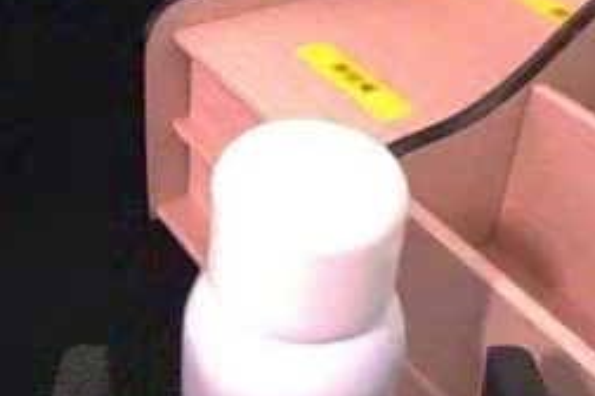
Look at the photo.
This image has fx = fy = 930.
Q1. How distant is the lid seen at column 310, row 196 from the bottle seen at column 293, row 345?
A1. 2.8cm

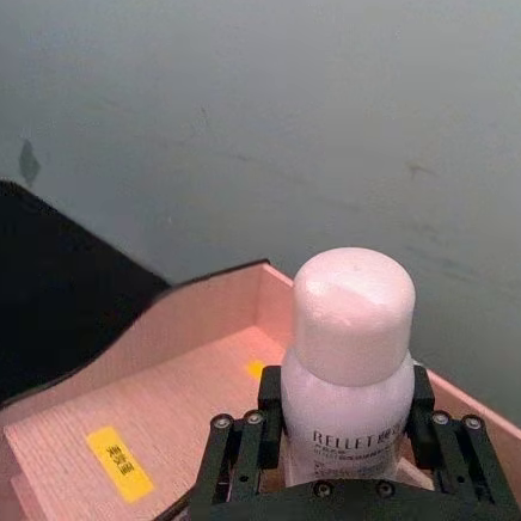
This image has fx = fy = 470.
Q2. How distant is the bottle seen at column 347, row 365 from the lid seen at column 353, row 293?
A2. 2.0cm

